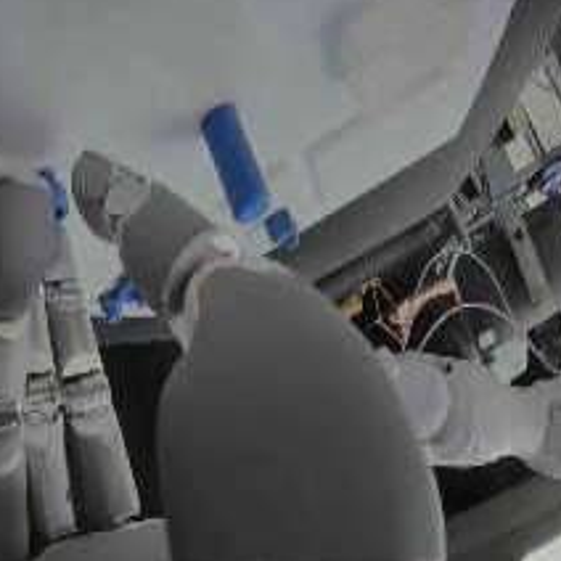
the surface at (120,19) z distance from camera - 9.2 cm.
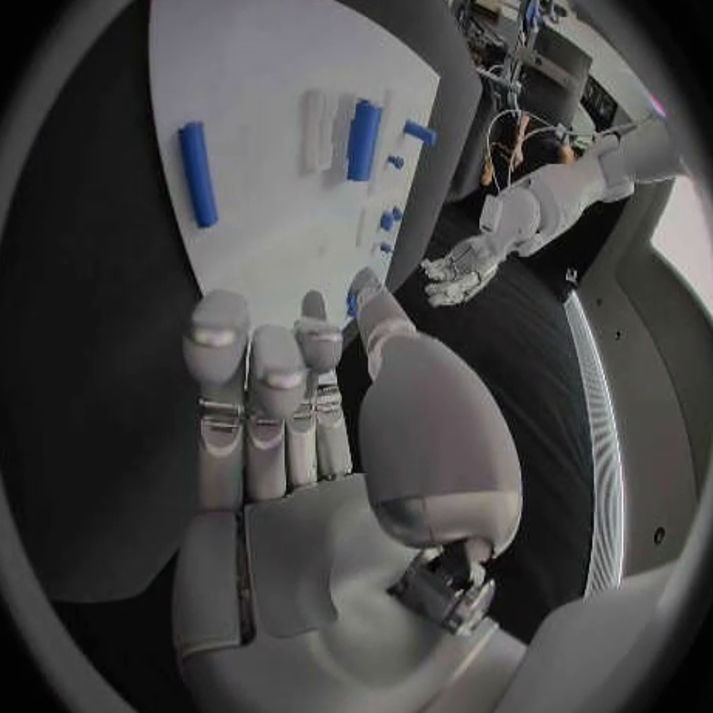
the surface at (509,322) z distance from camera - 131.5 cm.
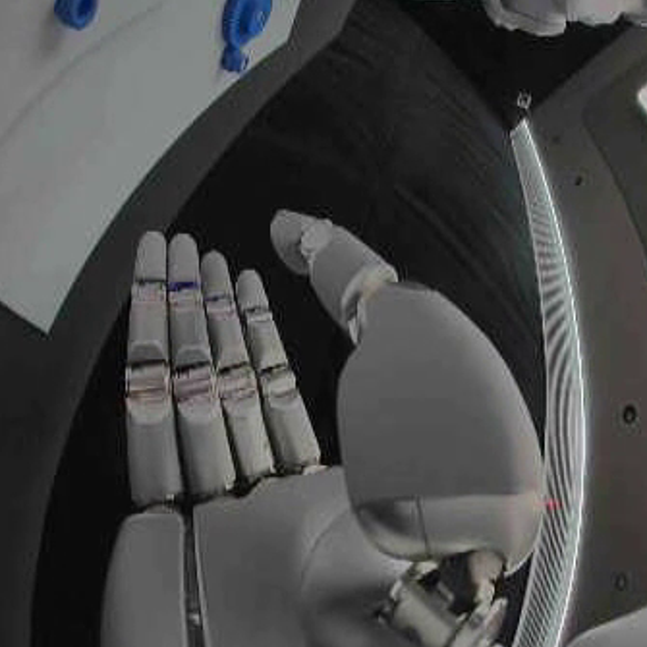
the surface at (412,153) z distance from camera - 105.0 cm.
